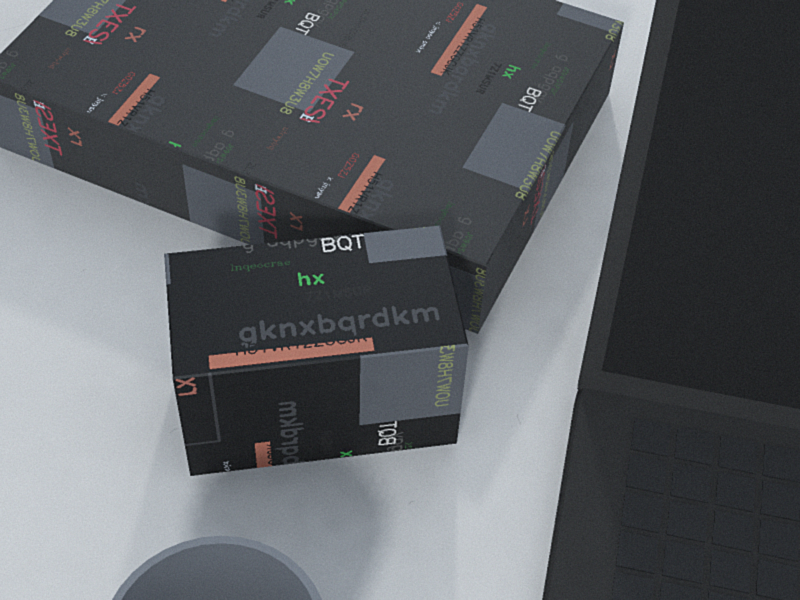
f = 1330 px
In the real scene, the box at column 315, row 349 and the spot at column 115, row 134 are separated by 181 mm, point to point.
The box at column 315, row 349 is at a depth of 529 mm.
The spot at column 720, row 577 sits 541 mm from the camera.
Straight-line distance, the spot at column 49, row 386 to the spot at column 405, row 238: 178 mm.
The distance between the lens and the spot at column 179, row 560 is 472 mm.
